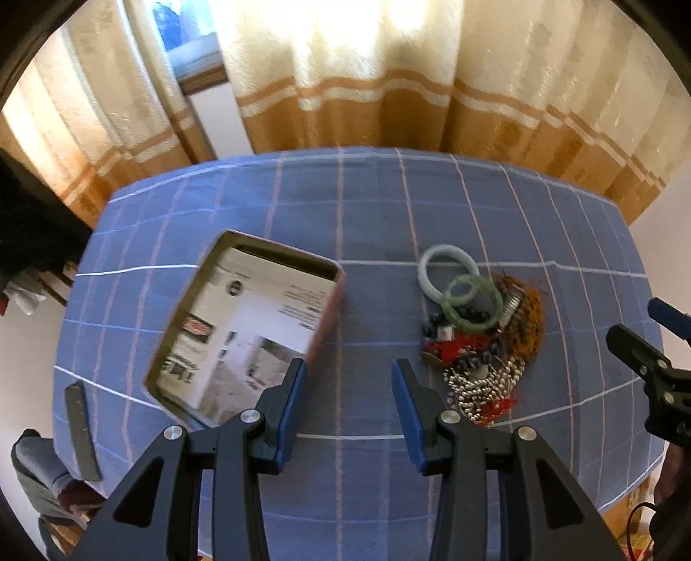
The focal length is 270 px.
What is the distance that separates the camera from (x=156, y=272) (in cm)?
29.7

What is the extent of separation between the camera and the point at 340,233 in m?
0.308

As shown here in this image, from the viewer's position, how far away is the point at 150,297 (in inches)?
11.16

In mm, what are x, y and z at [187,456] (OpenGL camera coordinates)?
(-49, -49, -59)

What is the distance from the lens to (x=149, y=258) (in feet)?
1.008

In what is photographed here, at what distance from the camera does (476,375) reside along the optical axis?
0.745ft

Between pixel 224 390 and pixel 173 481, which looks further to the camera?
pixel 224 390

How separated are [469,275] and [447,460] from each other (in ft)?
0.746

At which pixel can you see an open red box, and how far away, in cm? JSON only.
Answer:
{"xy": [242, 328], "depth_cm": 26.6}

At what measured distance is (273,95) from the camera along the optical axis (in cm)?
52.7

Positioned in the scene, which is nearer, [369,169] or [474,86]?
[369,169]

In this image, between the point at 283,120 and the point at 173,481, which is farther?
the point at 283,120

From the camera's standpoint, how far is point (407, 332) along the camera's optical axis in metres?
0.261

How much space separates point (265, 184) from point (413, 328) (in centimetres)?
27.9

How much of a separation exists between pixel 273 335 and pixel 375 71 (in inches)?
23.70

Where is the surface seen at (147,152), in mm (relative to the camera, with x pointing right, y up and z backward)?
(-570, 412, -508)

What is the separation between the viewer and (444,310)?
0.246 meters

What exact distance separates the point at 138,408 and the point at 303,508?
0.225 metres
